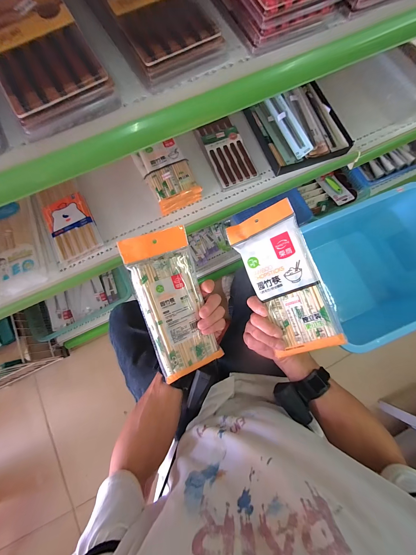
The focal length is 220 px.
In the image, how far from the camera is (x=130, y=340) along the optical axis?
1.839 ft

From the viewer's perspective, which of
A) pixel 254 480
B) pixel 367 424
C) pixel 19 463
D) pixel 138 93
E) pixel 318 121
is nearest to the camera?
pixel 254 480

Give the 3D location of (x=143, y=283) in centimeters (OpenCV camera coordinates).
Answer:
(-10.9, 1.0, 36.9)

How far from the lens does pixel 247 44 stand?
0.968ft

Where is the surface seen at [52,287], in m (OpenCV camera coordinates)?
(-0.404, 0.027, 0.571)

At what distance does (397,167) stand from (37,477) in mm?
2273

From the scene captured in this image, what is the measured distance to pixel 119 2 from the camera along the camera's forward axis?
272mm

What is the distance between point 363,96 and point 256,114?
1.235 feet

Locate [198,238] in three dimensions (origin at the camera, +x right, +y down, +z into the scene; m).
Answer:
(-0.042, -0.174, 0.984)

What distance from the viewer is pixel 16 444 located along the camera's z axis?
3.498 ft

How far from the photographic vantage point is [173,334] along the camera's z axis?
0.378 meters

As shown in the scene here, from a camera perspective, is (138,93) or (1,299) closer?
(138,93)

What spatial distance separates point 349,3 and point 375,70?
1.750 feet

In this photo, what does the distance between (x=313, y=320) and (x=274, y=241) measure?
5.69 inches

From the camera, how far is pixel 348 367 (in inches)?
46.07

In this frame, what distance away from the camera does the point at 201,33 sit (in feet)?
0.875

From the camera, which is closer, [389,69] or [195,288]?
[195,288]

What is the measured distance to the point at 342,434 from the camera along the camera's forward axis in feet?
1.143

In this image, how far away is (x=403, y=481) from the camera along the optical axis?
269 mm

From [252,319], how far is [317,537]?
24.6 centimetres

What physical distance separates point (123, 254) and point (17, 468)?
4.667ft

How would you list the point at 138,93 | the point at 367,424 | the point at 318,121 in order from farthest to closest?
the point at 318,121 → the point at 367,424 → the point at 138,93

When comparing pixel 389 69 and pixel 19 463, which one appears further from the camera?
pixel 19 463
